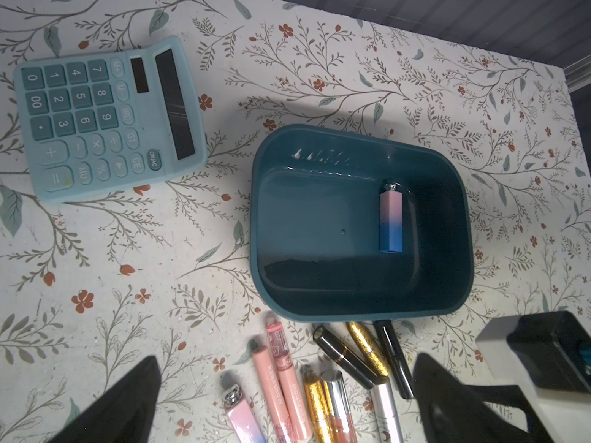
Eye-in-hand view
<question>Where would you grab the pink-to-blue lipstick seen at (392, 202), its right or left side, to pull it out toward the nearest side edge of the image?
(A) left
(B) right</question>
<answer>B</answer>
<question>Suppose the pink-to-blue lipstick seen at (392, 202) and the calculator seen at (111, 122) swapped spots. In the image, which side of the pink-to-blue lipstick seen at (392, 202) would the calculator seen at (111, 122) then be on: right or left?
(A) left
(B) right</question>
<answer>B</answer>
